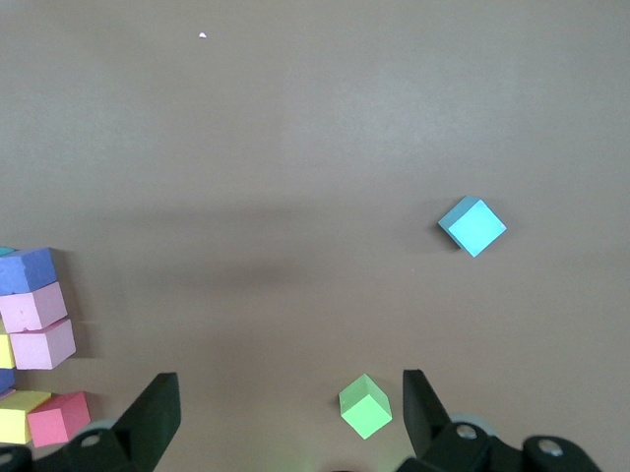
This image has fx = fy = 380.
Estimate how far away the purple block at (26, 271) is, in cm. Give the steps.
Actual size ≈ 6.5 cm
Opposite edges: (24, 250), (29, 291)
Size in pixels = sqrt((29 - 24)^2 + (291 - 250)^2) = 41 px
Distance = focal length * actual size / size in pixels = 380 * 6.5 / 41 = 60.2 cm
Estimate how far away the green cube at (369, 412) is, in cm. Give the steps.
Actual size ≈ 8.1 cm
Opposite edges: (347, 387), (382, 426)
Size in pixels = sqrt((382 - 347)^2 + (426 - 387)^2) = 52 px
Distance = focal length * actual size / size in pixels = 380 * 8.1 / 52 = 59.2 cm
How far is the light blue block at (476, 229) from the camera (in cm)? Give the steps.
Actual size ≈ 7.1 cm
Opposite edges: (455, 207), (489, 243)
Size in pixels = sqrt((489 - 455)^2 + (243 - 207)^2) = 50 px
Distance = focal length * actual size / size in pixels = 380 * 7.1 / 50 = 54.0 cm
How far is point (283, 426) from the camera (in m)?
0.68
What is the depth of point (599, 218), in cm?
58.1
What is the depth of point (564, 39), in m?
0.53
